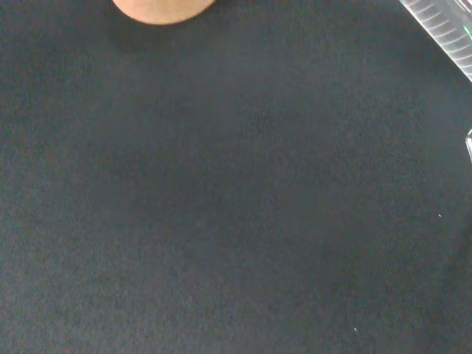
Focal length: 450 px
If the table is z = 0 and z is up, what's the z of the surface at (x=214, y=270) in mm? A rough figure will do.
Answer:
~0 mm.
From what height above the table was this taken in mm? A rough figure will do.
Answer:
~232 mm.
